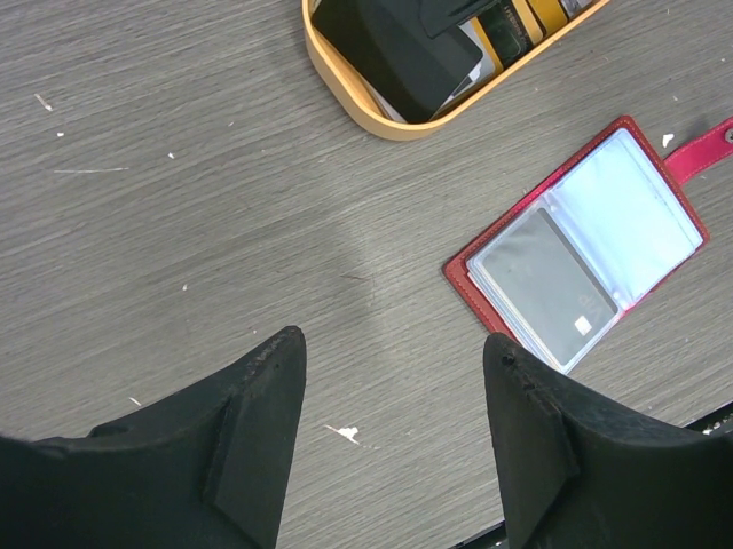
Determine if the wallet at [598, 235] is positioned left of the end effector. Nope
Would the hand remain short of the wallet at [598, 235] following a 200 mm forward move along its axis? Nope
